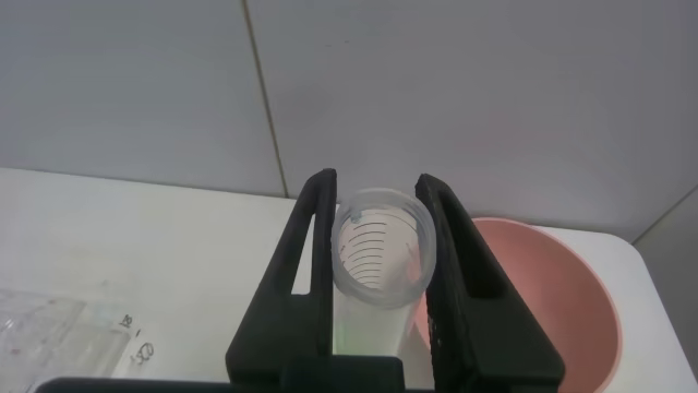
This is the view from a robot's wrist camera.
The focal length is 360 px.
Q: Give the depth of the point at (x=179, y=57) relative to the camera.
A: about 0.301 m
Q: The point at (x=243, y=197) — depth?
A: about 0.427 m
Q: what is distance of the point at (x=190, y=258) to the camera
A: about 0.375 m
